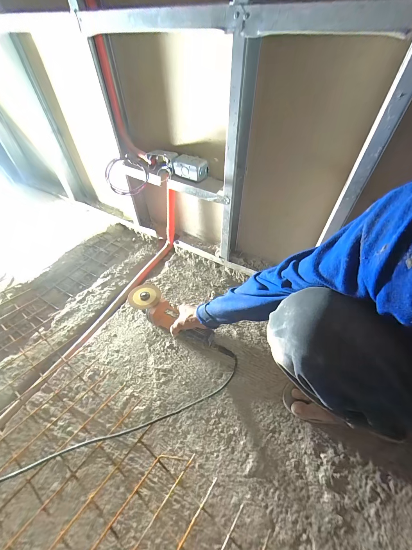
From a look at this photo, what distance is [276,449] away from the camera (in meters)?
0.501

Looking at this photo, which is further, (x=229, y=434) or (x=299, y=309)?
(x=229, y=434)

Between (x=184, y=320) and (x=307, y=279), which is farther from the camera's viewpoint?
(x=184, y=320)

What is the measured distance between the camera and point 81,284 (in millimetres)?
815

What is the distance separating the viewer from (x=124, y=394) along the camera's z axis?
57.8 cm

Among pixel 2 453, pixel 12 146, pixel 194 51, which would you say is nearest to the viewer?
pixel 194 51

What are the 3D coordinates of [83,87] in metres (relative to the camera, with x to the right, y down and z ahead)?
(-0.365, -0.559, 0.677)

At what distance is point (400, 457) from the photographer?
484 mm

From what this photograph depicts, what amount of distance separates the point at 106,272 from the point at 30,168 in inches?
32.40

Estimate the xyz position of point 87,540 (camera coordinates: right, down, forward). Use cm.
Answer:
(-21.8, 48.7, 41.7)

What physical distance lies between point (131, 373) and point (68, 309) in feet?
1.044

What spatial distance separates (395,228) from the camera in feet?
0.644

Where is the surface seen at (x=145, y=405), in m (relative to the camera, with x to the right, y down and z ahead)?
(-0.149, 0.321, 0.559)

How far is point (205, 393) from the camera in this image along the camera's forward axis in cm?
57.3

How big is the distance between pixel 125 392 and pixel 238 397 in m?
0.287

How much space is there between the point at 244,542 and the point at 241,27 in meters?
0.897

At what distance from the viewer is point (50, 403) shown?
562 mm

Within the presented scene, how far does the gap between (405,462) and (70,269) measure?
3.565 ft

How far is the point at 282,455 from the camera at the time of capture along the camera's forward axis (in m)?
0.495

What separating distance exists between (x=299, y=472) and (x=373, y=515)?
13.6 cm

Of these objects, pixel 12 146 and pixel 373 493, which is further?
pixel 12 146

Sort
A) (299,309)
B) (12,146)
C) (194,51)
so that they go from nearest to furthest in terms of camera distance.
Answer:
(299,309) → (194,51) → (12,146)

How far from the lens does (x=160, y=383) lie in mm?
590
